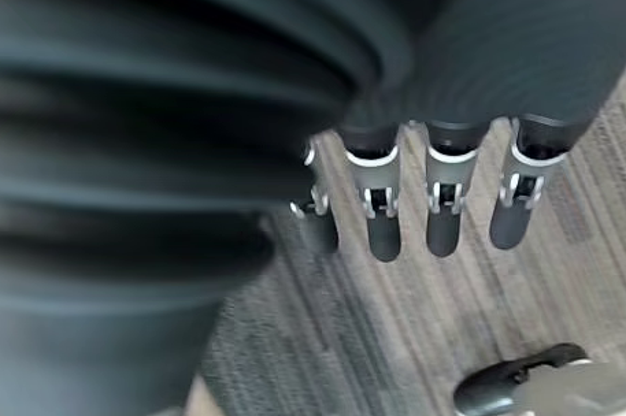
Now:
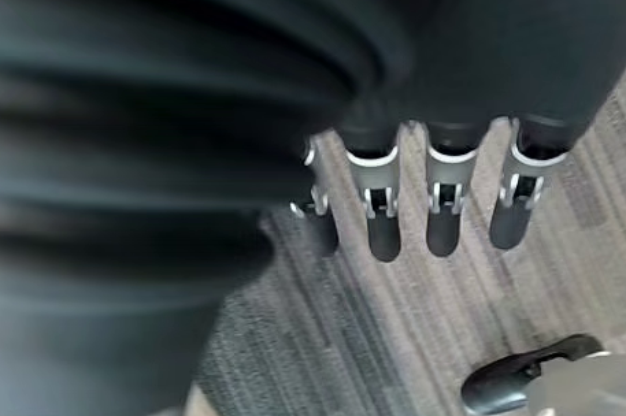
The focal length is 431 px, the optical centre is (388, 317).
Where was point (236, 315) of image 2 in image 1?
[236, 319]
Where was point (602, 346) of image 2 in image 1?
[586, 355]
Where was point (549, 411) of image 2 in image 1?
[530, 413]
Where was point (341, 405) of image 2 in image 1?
[337, 408]
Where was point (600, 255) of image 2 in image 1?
[586, 269]
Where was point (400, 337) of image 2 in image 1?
[396, 342]
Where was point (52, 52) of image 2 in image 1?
on the gripper
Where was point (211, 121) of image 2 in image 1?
on the gripper
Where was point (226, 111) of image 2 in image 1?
on the gripper
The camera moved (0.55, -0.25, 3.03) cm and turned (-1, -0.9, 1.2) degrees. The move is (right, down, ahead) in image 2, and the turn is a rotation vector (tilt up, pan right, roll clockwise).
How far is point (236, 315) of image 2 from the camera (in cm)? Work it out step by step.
Same point in image 1: (236, 319)
Lens distortion: small
Corrected for the turn = (236, 319) rotated by (1, 0.9, -1.2) degrees = (244, 315)
Parallax in x = 244 - 236 = 8 px, too small to triangulate
Depth by eye: about 76.9 cm
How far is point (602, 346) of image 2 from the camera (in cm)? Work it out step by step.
Same point in image 1: (586, 355)
Lens distortion: small
Corrected for the turn = (586, 355) rotated by (1, 0.9, -1.2) degrees = (595, 343)
Parallax in x = 595 - 602 = -7 px, too small to triangulate
Depth by eye: about 58.0 cm
